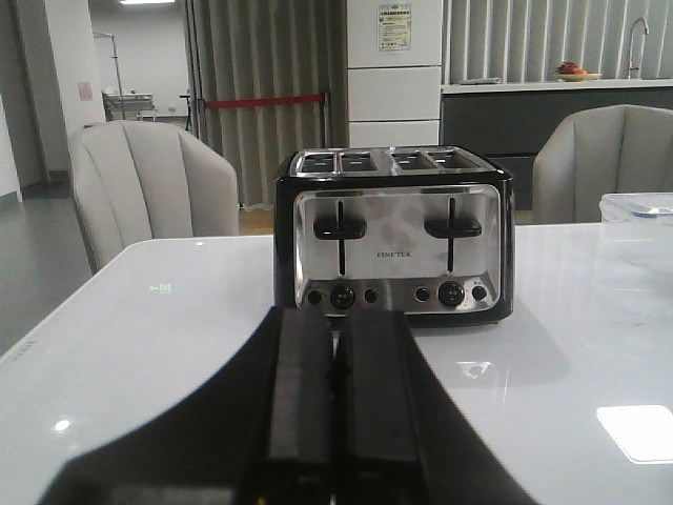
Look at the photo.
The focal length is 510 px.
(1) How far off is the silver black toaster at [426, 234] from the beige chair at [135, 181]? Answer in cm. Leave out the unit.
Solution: 118.5
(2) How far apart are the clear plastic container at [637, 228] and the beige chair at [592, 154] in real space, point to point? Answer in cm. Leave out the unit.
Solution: 104.7
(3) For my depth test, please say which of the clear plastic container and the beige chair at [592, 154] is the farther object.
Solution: beige chair
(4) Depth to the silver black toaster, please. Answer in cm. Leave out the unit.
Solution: 53.3
